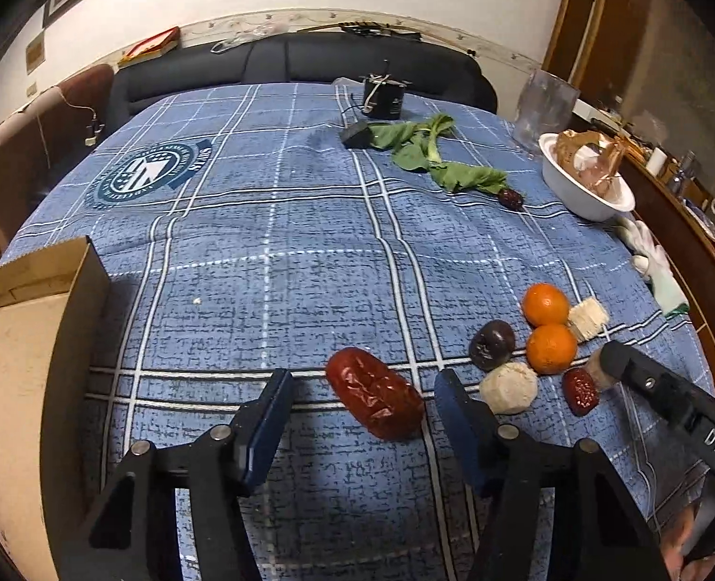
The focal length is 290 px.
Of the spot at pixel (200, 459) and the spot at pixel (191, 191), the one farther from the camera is the spot at pixel (191, 191).
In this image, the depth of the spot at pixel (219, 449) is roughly 0.065 m.
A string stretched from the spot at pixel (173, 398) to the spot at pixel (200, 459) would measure 0.067 m.
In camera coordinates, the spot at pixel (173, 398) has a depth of 0.110 m.
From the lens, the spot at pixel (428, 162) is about 0.263 m away.
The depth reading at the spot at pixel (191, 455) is 0.060 m.
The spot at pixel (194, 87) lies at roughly 0.859 m from the camera.
